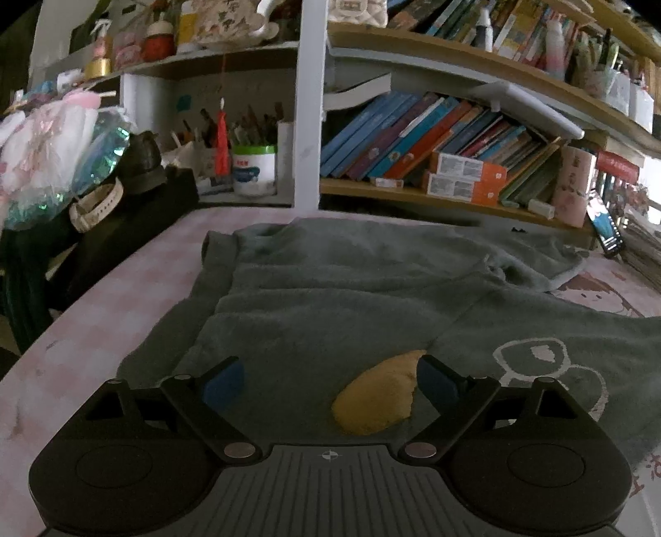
Operator: Distance of the point at (272, 305) from the lens? In m, please.
Robot: roughly 0.208 m
Operator: Given 0.1 m, is the point at (236, 303) nearer the camera than that?
Robot: nope
Operator: Nearer to camera: the point at (241, 70), or the point at (136, 183)?
Robot: the point at (136, 183)
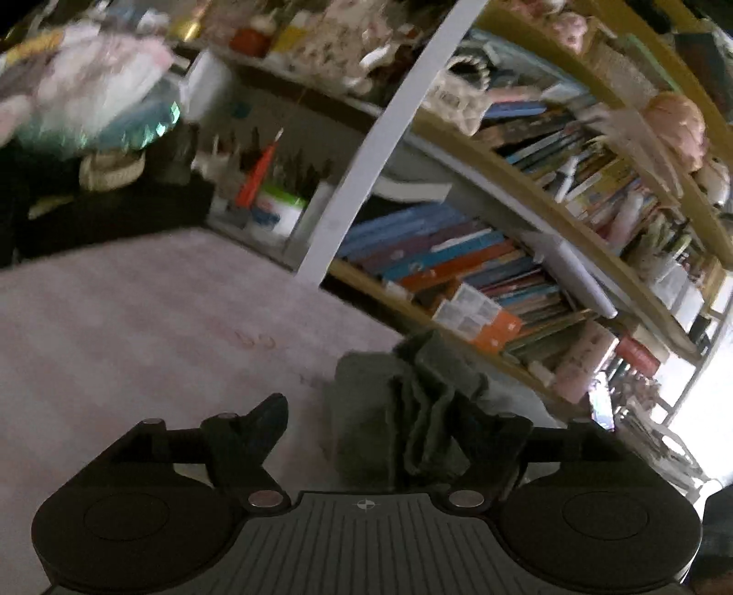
Operator: Distance of the point at (123, 300) from the lens? In m, please.
Robot: roughly 0.223 m
Operator: Given 0.48 m, is the point at (221, 311) nearer the camera than that?
Robot: yep
Operator: Nearer to camera: the point at (506, 82), or the point at (272, 101)?
Robot: the point at (506, 82)
